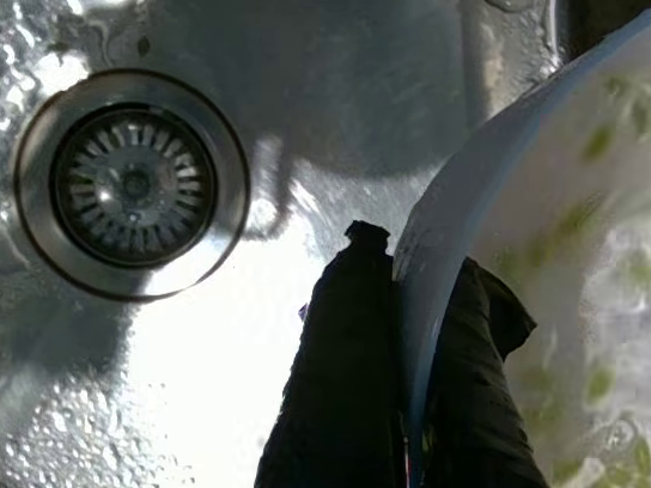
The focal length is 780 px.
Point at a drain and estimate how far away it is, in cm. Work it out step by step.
Position in the image: (132, 166)
Edges: (76, 85), (188, 286)
Size in the image = sqrt((188 - 76)^2 + (286 - 85)^2) = 230 px
Physical size ≈ 11.0 cm
Depth = focal length * physical size / size in the image = 780 * 11.0 / 230 = 37.3 cm
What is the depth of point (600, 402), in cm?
17.0
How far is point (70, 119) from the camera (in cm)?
37.1
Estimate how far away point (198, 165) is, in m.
0.39
